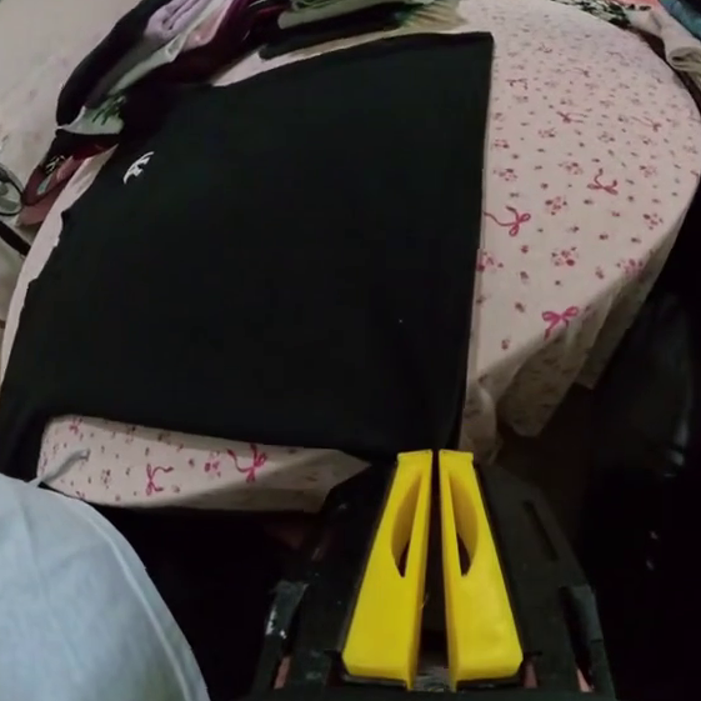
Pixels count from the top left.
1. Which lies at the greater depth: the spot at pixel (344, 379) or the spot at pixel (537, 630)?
The spot at pixel (344, 379).
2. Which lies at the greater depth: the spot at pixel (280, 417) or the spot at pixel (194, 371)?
The spot at pixel (194, 371).
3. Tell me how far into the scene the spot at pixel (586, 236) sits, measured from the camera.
19.8 cm.
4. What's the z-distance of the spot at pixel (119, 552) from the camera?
19.4 cm.
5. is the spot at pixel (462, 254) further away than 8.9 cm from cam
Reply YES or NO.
YES.
